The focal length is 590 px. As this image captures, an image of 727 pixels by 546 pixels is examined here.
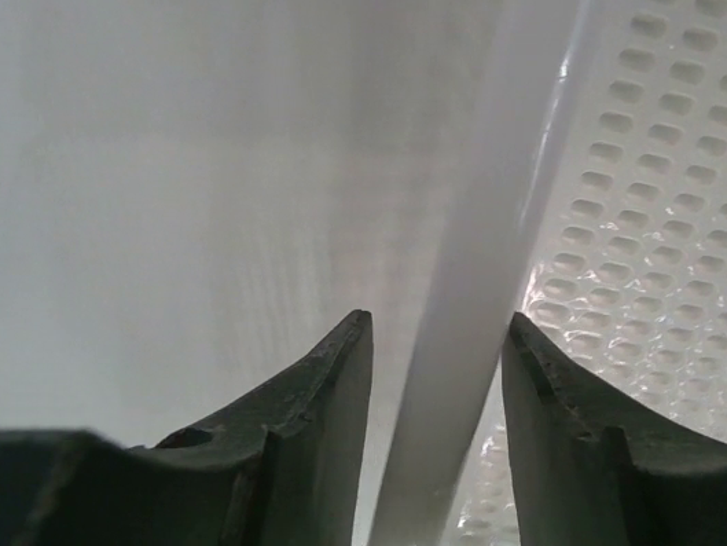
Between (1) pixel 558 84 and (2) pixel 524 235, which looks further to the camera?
(2) pixel 524 235

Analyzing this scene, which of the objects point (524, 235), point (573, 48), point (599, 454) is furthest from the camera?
point (524, 235)

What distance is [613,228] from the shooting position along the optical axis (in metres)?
0.193

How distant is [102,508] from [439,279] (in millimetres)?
175

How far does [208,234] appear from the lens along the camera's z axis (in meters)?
0.208

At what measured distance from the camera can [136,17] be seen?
0.180 m

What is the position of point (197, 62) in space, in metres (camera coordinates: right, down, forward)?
(-0.049, -0.063, 0.184)

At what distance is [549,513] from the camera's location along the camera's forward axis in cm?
7.8

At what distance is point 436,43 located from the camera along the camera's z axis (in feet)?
0.570

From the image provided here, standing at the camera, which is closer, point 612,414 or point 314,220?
point 612,414

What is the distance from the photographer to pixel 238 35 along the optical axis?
17.9cm

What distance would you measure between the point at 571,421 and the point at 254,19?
14.9 centimetres

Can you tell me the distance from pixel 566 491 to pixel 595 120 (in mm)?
137

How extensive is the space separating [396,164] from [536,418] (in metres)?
0.118

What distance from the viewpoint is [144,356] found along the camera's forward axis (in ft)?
0.765

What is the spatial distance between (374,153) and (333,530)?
127 millimetres

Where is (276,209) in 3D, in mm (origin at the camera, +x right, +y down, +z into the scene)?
(-28, -21, 202)

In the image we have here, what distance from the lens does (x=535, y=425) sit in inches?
3.54

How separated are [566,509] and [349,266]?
14.7 cm

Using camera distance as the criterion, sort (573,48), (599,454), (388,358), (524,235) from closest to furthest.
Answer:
1. (599,454)
2. (573,48)
3. (524,235)
4. (388,358)

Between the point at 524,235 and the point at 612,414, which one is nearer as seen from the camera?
the point at 612,414

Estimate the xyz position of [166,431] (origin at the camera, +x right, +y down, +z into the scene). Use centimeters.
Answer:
(-7.6, 6.2, 24.8)

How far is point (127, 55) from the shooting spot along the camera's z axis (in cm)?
18.5
